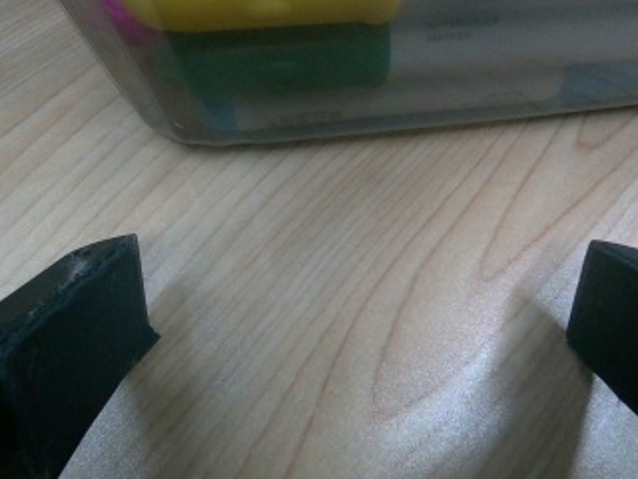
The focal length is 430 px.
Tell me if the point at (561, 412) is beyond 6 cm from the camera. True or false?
True

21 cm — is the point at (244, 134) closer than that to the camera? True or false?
True

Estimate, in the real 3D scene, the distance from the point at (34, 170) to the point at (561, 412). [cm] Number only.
14.1

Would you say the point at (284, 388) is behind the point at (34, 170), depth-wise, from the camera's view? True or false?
False

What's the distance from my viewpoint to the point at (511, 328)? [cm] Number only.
10.0

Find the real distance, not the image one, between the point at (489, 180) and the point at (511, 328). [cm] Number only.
4.0

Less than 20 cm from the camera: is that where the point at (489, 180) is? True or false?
True

